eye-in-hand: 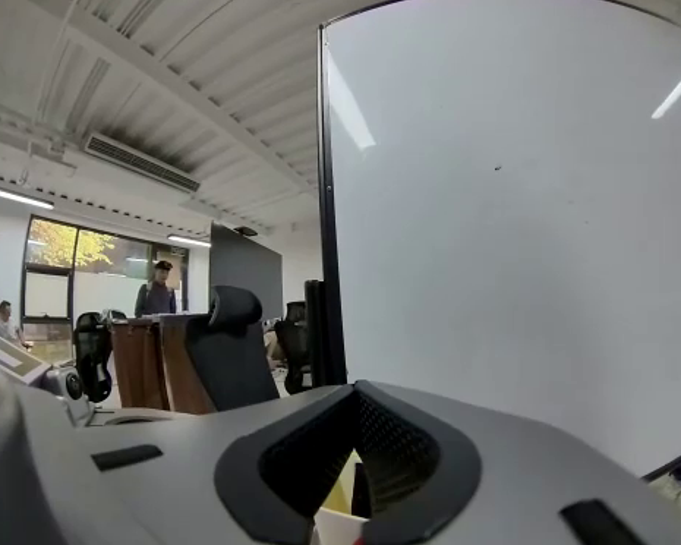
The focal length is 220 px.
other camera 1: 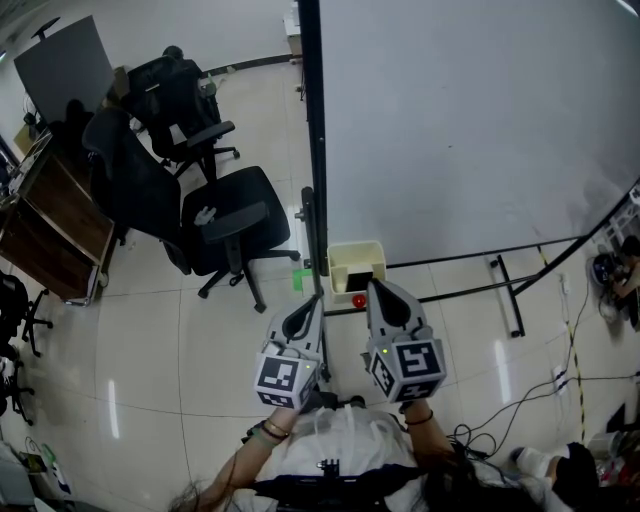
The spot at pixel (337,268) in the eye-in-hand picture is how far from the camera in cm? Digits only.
25
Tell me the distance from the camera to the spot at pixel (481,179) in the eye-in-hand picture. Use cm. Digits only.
20
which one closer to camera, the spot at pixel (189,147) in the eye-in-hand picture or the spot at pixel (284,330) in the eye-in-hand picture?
spot at pixel (284,330) in the eye-in-hand picture
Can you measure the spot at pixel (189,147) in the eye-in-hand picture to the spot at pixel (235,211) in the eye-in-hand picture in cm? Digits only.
184
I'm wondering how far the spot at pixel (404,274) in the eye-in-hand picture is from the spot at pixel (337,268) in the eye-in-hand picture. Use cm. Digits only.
8
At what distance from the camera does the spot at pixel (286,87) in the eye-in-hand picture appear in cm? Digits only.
172
